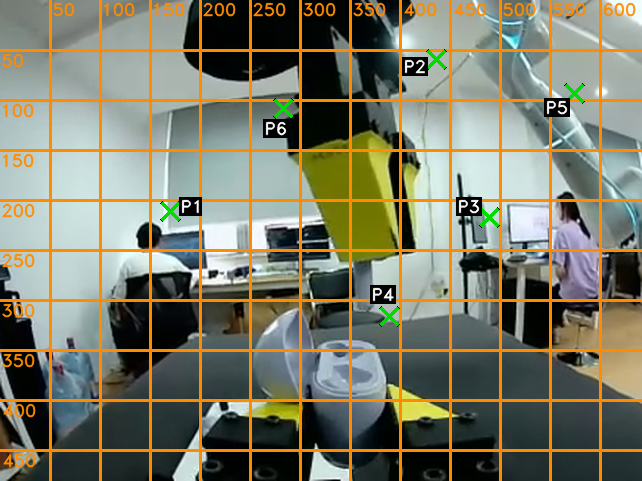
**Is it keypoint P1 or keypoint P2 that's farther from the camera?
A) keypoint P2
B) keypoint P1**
B

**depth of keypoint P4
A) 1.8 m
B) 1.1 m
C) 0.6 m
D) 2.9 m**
D

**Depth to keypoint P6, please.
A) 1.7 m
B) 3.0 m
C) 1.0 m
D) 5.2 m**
B

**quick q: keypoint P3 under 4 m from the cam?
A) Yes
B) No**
A

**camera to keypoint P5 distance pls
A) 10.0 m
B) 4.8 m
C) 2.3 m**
C

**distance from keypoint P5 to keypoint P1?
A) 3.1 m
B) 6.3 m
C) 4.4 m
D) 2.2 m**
C

